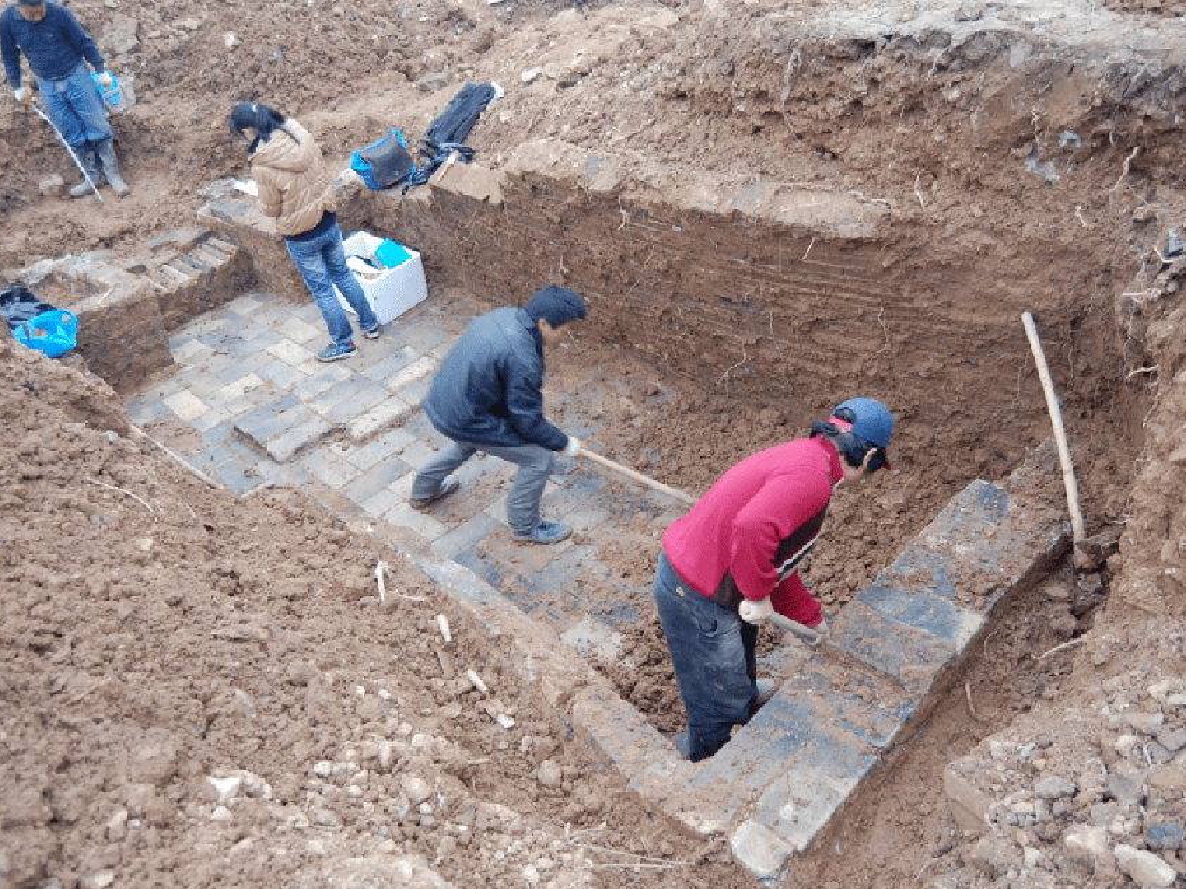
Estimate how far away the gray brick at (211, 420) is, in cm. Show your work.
Endpoints: (194, 428), (226, 411)
True span ≈ 27.3 cm
Span in pixels = √((226 - 194)² + (428 - 411)²) = 36 px
Focal length ≈ 860 px
Depth = focal length × true span / span in pixels = 860 × 27.3 / 36 = 652.2 cm
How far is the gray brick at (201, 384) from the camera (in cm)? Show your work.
Endpoints: (182, 370), (214, 391)
True span ≈ 30.7 cm
Span in pixels = √((214 - 182)² + (391 - 370)²) = 38 px
Depth = focal length × true span / span in pixels = 860 × 30.7 / 38 = 694.8 cm
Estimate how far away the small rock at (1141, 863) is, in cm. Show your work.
Endpoints: (1115, 846), (1169, 886)
True span ≈ 17.9 cm
Span in pixels = √((1169 - 1115)² + (886 - 846)²) = 67 px
Depth = focal length × true span / span in pixels = 860 × 17.9 / 67 = 229.8 cm
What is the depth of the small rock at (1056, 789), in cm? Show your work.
Endpoints: (1034, 790), (1076, 784)
True span ≈ 13.0 cm
Span in pixels = √((1076 - 1034)² + (790 - 784)²) = 42 px
Depth = focal length × true span / span in pixels = 860 × 13.0 / 42 = 266.2 cm
